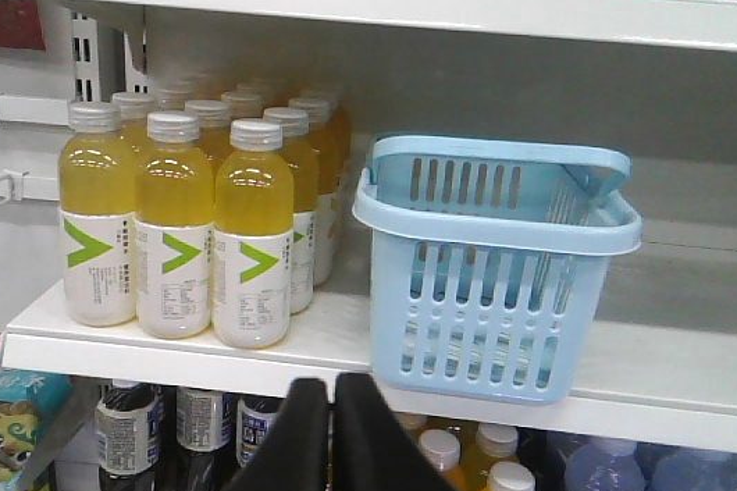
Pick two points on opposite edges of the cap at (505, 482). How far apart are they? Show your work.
True size ~ 4.1 cm
Opposite edges: (488, 478), (534, 489)
Apparent size = sqrt((534 - 488)**2 + (489 - 478)**2) = 47 px
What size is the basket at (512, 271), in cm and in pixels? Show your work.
True size ~ 15.9 cm
Opposite edges: (372, 261), (603, 278)
Apparent size = sqrt((603 - 372)**2 + (278 - 261)**2) = 232 px
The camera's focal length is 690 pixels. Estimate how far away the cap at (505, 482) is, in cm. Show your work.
Distance = focal length * true size / apparent size = 690 * 4.1 / 47 = 60.2 cm
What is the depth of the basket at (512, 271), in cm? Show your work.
Distance = focal length * true size / apparent size = 690 * 15.9 / 232 = 47.3 cm
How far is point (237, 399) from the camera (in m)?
0.765
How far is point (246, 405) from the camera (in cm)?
71.8
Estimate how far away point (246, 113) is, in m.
0.642
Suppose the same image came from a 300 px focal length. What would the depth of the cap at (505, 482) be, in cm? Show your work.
Distance = focal length * true size / apparent size = 300 * 4.1 / 47 = 26.2 cm
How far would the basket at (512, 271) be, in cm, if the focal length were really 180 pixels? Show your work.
Distance = focal length * true size / apparent size = 180 * 15.9 / 232 = 12.3 cm
